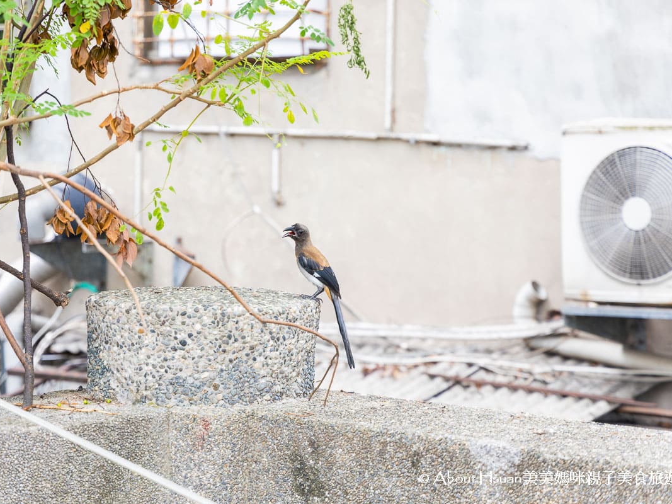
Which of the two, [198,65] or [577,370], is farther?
[577,370]

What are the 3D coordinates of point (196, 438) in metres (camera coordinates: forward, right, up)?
(4.83, -0.38, -0.52)

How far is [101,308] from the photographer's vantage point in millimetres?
5095

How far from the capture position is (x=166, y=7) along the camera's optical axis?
5474mm

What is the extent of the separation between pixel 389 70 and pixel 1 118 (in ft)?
35.2

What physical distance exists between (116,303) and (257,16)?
10504mm

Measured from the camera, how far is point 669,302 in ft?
38.6

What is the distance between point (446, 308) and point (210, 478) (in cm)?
1083

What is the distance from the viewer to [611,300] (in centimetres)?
1209

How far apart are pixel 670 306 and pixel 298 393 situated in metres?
6.99

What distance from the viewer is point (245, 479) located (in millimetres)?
4936

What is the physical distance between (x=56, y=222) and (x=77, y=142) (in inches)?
486

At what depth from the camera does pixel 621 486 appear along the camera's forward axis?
4089 mm

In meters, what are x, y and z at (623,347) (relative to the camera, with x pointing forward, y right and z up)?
(13.56, 2.23, -0.74)

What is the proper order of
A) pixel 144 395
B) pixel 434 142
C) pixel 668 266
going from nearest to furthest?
pixel 144 395 < pixel 668 266 < pixel 434 142

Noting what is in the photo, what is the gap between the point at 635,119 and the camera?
39.6 ft

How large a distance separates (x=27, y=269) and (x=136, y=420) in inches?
24.5

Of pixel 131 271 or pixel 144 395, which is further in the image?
pixel 131 271

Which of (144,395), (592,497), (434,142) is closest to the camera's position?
(592,497)

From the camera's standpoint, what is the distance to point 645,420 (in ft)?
41.1

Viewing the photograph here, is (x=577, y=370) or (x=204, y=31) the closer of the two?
(x=577, y=370)

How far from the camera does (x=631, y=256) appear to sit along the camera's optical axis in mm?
11884

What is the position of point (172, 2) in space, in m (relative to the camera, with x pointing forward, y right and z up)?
(5.48, -0.51, 0.78)
